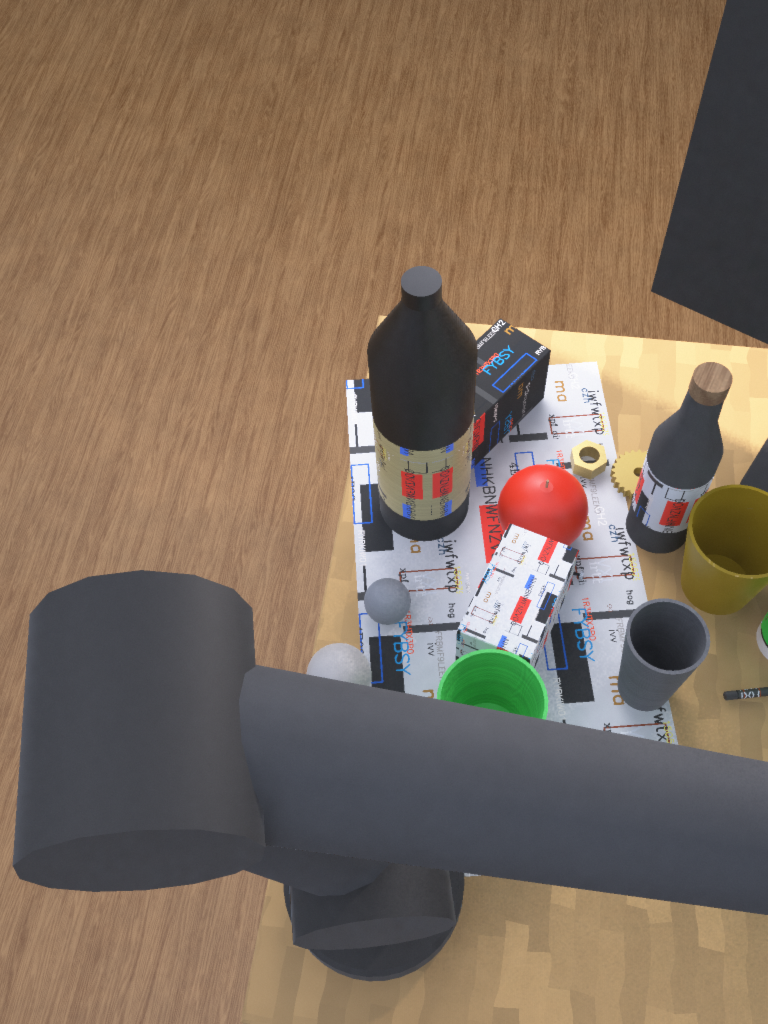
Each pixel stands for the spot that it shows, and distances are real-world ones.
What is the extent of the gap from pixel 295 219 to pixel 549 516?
1.577 meters

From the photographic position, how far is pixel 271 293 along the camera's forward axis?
2.210 meters

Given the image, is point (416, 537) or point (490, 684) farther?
point (416, 537)

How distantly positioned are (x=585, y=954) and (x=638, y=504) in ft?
1.264

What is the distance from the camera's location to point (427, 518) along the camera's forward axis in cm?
96.4

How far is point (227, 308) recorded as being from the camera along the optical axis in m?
2.193

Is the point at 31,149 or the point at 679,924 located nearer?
the point at 679,924

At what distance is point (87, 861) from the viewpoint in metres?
0.444

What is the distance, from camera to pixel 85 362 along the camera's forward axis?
6.999 feet

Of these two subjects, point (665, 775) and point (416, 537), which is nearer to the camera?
point (665, 775)

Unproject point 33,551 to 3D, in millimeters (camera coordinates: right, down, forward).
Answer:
(-645, 73, 1909)

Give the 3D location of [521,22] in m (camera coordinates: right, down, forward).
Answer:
(0.351, -1.250, 2.649)

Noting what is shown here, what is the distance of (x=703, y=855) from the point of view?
527 mm

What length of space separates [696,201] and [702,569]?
309 mm

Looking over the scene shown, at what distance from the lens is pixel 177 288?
2228 mm

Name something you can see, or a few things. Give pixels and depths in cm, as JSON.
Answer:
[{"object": "cup", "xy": [730, 545], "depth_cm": 96.2}, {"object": "ball", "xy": [387, 601], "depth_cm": 92.5}]

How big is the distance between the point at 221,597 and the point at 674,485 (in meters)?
0.515

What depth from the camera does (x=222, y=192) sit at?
7.788ft
